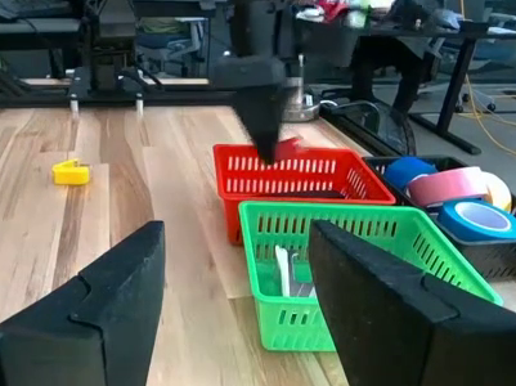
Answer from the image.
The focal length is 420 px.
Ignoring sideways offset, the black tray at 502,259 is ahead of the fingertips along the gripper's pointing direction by nineteen centimetres.
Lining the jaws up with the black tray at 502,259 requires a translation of twenty-three centimetres to the right and thirteen centimetres down.
